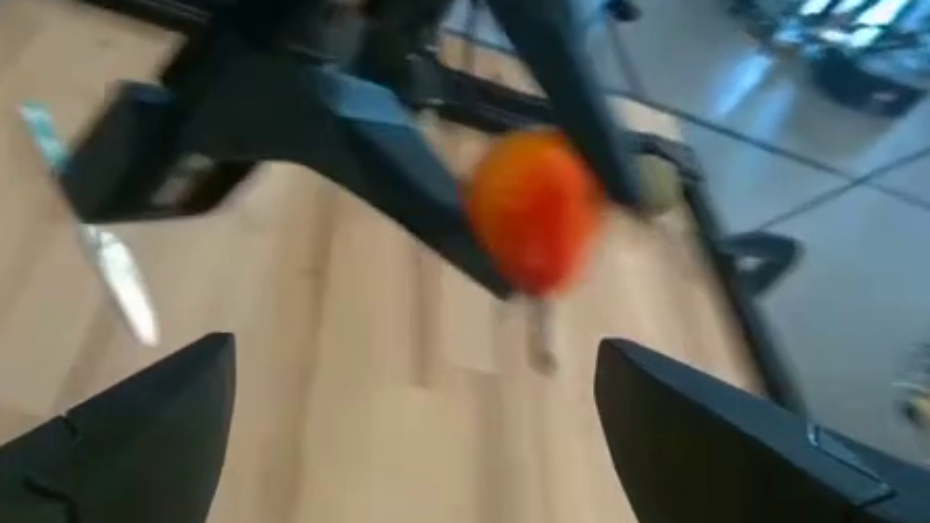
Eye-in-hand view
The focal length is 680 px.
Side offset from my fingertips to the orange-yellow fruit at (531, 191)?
With respect to the gripper tips, the lateral displacement of the orange-yellow fruit at (531, 191) is 2.2 cm to the right.

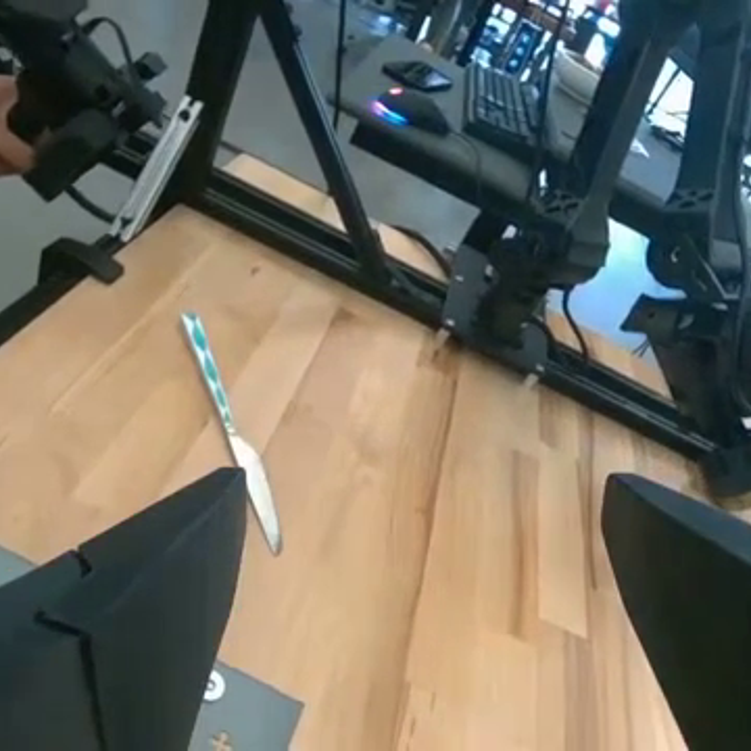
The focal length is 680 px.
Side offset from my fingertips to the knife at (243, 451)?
With respect to the gripper tips, the lateral displacement of the knife at (243, 451) is 10.6 cm to the left.

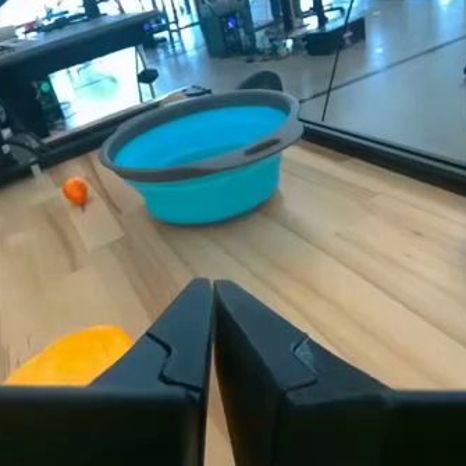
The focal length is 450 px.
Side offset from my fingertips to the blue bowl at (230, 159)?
With respect to the gripper tips, the lateral displacement of the blue bowl at (230, 159) is 3.1 cm to the right.

